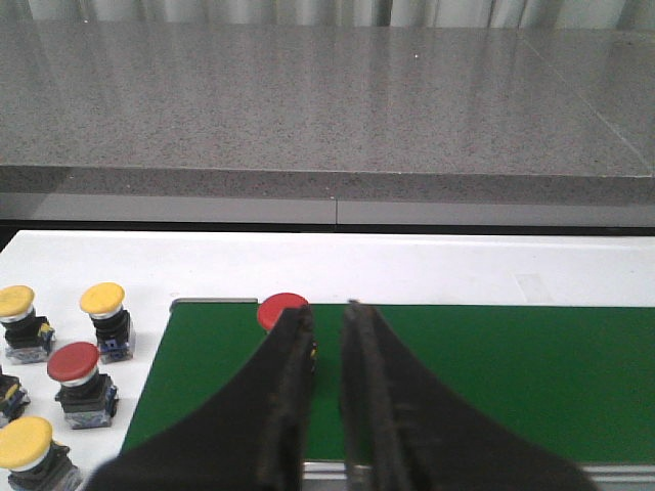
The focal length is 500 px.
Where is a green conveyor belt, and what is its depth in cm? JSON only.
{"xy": [563, 375], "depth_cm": 39.9}
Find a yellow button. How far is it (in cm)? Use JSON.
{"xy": [103, 297], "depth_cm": 45.5}
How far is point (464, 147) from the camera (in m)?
0.652
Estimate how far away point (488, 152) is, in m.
0.640
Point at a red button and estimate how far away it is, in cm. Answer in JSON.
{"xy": [72, 362], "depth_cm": 39.6}
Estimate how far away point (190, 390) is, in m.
0.385
